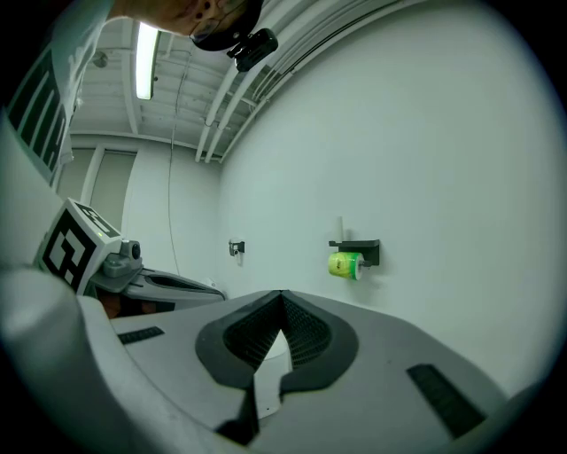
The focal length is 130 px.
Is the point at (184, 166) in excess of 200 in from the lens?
No.
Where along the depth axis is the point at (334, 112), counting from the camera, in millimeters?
About 594 mm.
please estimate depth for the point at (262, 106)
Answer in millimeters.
About 1390 mm.
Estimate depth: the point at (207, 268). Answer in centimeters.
About 194.7 cm.
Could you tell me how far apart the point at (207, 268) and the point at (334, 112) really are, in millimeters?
About 2426 mm.
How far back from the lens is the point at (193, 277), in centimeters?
About 178.9 cm.
